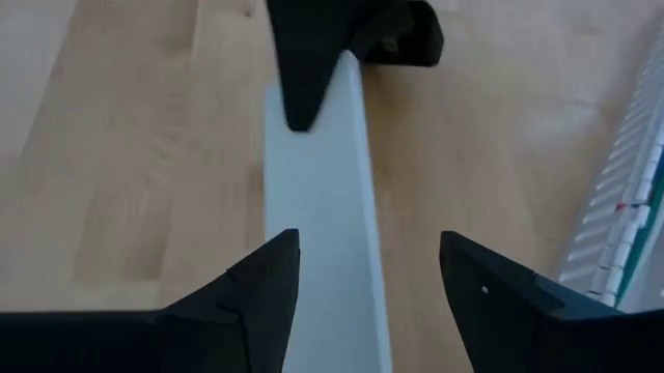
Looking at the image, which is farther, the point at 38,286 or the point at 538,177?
the point at 538,177

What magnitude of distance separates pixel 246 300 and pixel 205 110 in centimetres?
18.5

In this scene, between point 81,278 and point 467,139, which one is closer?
point 81,278

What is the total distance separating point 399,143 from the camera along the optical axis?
227 mm

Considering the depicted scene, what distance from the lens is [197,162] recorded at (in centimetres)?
20.3

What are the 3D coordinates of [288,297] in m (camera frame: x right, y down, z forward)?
(-0.012, 0.029, 0.089)

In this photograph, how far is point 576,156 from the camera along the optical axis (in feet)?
0.785

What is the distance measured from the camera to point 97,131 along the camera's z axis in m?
0.204

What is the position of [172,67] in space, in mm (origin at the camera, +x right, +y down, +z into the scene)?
(-111, -83, 231)

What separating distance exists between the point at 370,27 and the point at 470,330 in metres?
0.145

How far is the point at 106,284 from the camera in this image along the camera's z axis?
16.9 centimetres

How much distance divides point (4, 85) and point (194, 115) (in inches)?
4.68

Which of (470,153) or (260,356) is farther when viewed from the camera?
(470,153)

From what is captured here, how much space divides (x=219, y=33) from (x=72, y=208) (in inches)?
6.07

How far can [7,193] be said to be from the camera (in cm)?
18.2

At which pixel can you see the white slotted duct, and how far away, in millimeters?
[623, 207], 185 millimeters

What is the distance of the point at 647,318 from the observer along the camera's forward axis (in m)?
0.041

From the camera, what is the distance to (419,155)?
8.87 inches
